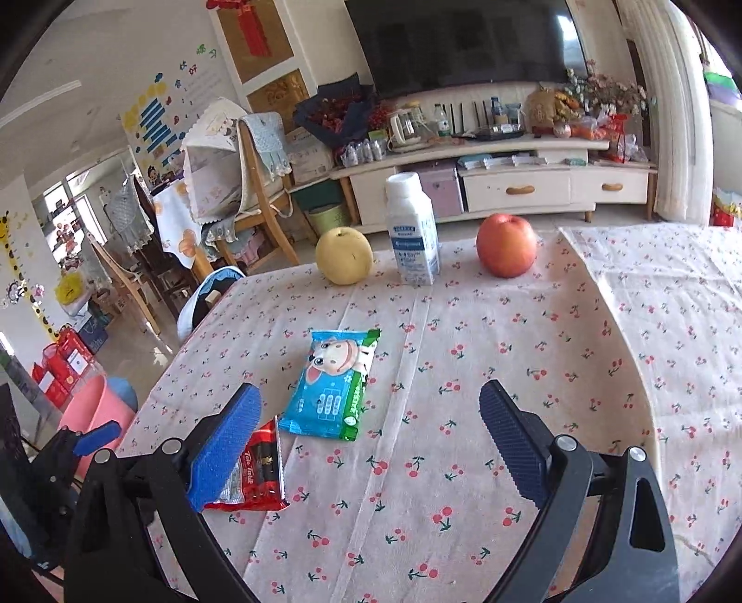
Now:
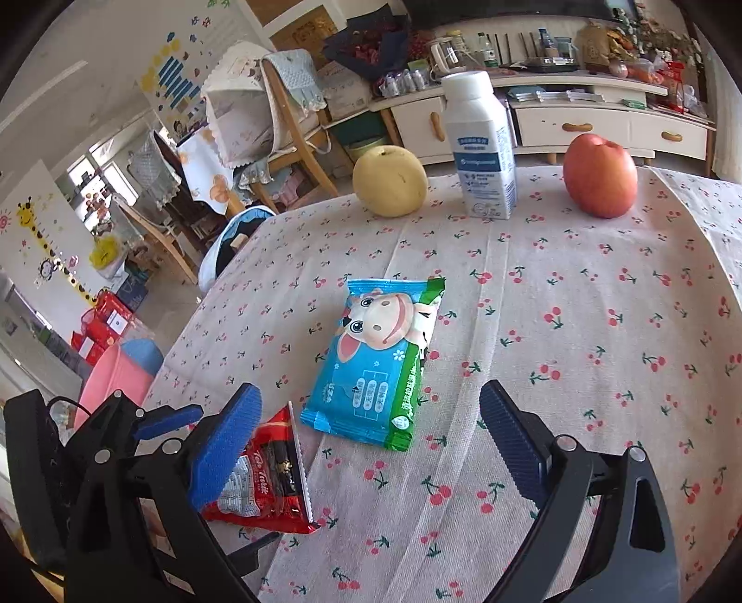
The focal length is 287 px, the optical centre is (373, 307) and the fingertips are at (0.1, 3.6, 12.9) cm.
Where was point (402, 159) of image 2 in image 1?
[353, 240]
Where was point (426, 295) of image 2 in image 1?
[366, 340]
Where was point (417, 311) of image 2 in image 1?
[360, 351]
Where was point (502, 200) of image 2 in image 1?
[426, 271]
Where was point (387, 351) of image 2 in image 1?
[340, 376]
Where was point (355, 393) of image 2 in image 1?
[319, 403]
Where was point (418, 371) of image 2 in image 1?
[360, 389]
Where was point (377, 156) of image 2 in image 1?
[335, 236]
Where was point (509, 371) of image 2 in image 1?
[424, 387]
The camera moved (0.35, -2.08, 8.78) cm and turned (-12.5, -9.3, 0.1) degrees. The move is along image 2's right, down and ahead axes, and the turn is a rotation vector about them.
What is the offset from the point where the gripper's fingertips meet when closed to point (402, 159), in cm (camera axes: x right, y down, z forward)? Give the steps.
In image 1: (353, 240)
Lens distortion: too large to triangulate
Depth ~ 26.4 cm
Right of the camera ~ 3.0 cm
Down from the camera ~ -15.1 cm
From the fingertips = (right, down, depth) - fingertips = (3.0, -15.1, 26.4) - (0.1, 3.6, 12.9) = (2.9, -18.7, 13.5) cm
Between the fingers? no
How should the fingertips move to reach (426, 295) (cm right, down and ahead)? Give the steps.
In image 1: (366, 340)
Lens distortion: small
With the camera's turn undone = (366, 340) rotated by (12.5, 9.3, -0.1) degrees = (413, 277)
Disparity in y = 277 - 295 = -18 px
Pixels from centre = 277 - 307 = -30 px
Depth = (focal length * move down - pixels from centre * move ahead) / disparity = (287 * (-2.08) - (-30) * 8.78) / (-18) = (-596.96 - (-263.4)) / (-18) = -333.56 / (-18) = 18.5 cm
Right of the camera = (x - centre x) * depth / focal length = (426 - 373) * 18.5 / 287 = 3.4 cm
Down from the camera = (y - centre y) * depth / focal length = (295 - 307) * 18.5 / 287 = -0.8 cm
From the fingertips = (right, down, depth) - fingertips = (3.4, -0.8, 18.5) - (0.1, 3.6, 12.9) = (3.3, -4.4, 5.6) cm
Between the fingers? no
